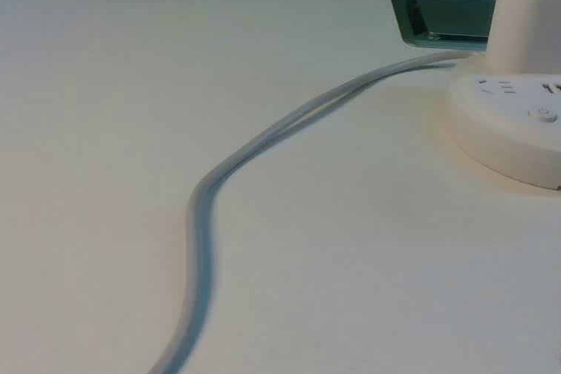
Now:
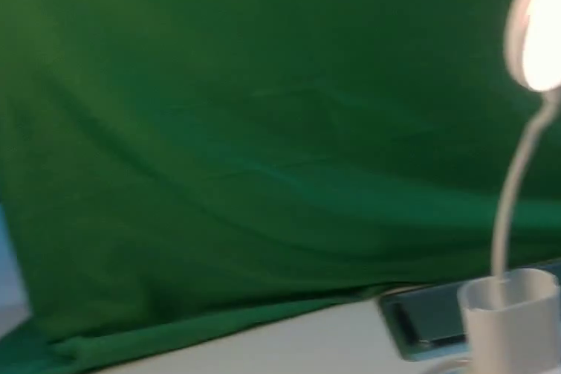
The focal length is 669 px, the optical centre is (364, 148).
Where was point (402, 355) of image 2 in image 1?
[406, 39]
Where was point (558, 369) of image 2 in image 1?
out of view
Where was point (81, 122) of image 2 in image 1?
out of view
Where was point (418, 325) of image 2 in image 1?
[428, 21]
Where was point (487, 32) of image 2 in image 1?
out of view
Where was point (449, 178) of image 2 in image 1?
out of view
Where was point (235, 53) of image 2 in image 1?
out of view
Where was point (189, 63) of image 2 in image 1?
out of view
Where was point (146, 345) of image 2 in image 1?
out of view
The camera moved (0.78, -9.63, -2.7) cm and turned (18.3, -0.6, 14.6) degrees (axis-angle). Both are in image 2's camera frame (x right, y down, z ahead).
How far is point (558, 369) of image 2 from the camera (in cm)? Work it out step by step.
Same point in image 1: out of view, so can't triangulate
Depth ≈ 47.2 cm
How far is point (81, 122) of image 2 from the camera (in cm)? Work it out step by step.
Same point in image 1: out of view, so can't triangulate
Depth ≈ 55.6 cm
